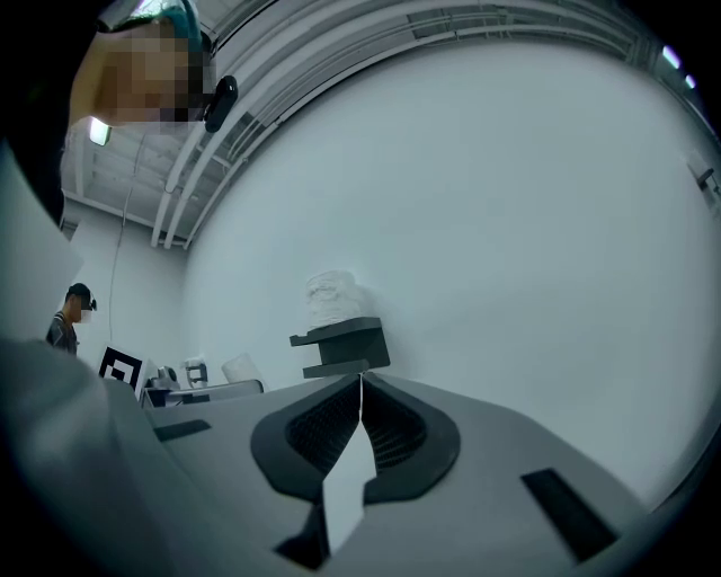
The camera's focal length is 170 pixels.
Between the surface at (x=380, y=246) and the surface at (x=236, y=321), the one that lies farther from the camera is the surface at (x=236, y=321).
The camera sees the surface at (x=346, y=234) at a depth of 42.2 centimetres.
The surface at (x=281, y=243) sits 55.5 centimetres from the camera.
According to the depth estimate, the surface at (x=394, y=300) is 33.3 centimetres from the camera.
